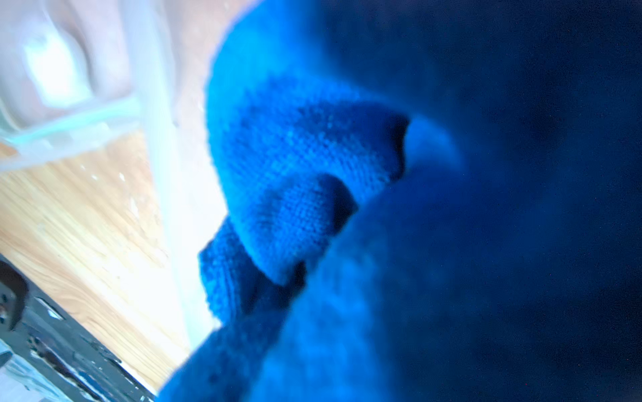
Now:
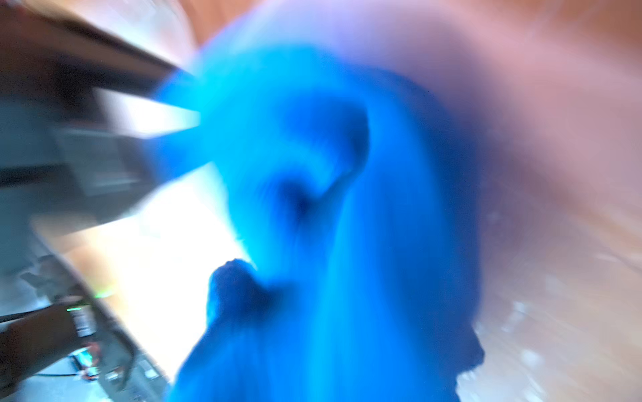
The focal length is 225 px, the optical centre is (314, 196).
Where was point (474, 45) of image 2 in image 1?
out of view
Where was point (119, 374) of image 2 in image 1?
[2, 314]
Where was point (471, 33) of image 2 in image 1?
out of view
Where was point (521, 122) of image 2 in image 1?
out of view
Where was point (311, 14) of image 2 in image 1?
out of view
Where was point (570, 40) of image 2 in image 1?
out of view
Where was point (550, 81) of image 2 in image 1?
out of view
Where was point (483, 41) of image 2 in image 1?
out of view
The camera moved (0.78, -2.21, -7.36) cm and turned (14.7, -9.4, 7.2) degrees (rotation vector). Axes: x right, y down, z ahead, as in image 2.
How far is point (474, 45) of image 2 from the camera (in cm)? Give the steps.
In image 1: out of view, so can't triangulate
Depth ≈ 13.2 cm
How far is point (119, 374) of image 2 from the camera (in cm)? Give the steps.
In image 1: (2, 314)
Lens distortion: small, but non-square pixels can throw off triangulation
Depth ≈ 29.3 cm
